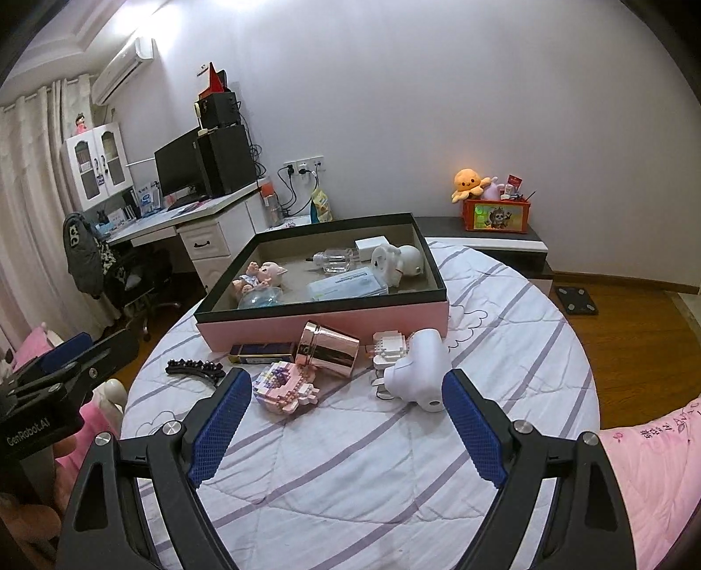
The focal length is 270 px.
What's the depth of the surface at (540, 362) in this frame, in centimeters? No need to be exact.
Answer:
I'd say 21 cm.
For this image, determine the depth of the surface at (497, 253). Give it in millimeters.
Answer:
I'd estimate 1079 mm.
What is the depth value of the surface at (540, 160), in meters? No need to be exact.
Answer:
Somewhere near 1.07 m.
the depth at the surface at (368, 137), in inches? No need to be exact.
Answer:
50 in.
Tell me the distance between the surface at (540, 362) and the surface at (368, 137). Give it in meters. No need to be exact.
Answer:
Looks like 1.36 m.
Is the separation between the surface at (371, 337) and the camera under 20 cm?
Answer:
no
